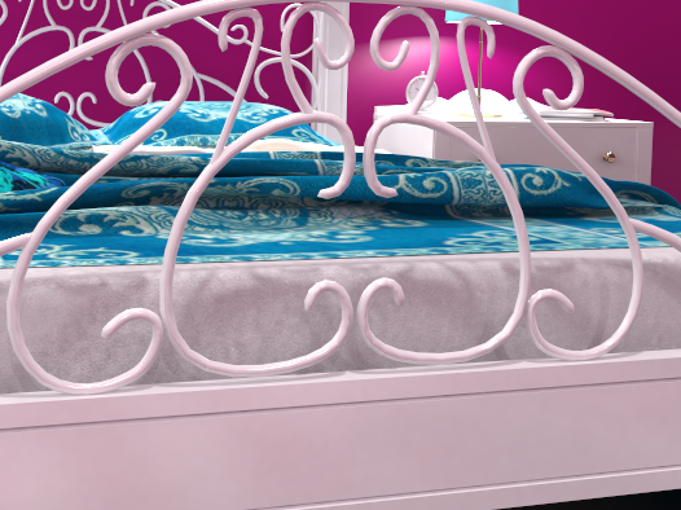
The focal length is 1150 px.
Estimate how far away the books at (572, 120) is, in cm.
362.5
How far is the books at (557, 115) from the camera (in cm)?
362.2
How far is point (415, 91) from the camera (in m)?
3.555
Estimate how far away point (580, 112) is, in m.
3.619
